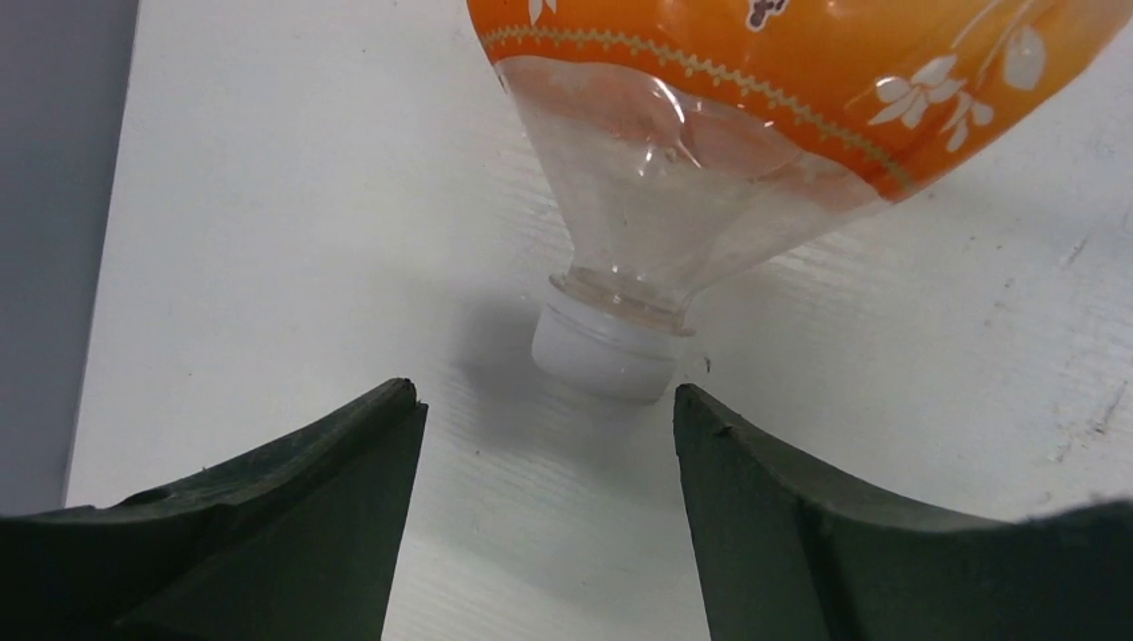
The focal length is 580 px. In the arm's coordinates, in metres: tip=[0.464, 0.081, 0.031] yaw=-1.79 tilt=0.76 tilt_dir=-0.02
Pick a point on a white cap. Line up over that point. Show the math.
White cap: at (611, 357)
Going straight down, the gripper lands at: (557, 377)
Gap right in the image ≈ 0.021 m
Gap up in the image ≈ 0.017 m
Image right, in the arm's axes = (cos(yaw), sin(yaw)) = (cos(-1.79), sin(-1.79)) = (-0.217, -0.976)
Image up, in the arm's axes = (-sin(yaw), cos(yaw)) = (0.976, -0.217)
Move = gap right × image right + gap up × image up = 0.021 × (-0.217, -0.976) + 0.017 × (0.976, -0.217) = (0.012, -0.024) m
Target = tip + move = (0.464, 0.081) + (0.012, -0.024) = (0.476, 0.057) m
Length of the move = √(0.012² + (-0.024)²) = 0.027 m
Lined up before the move (within 0.02 m)? 0.027 ≥ 0.02, so no
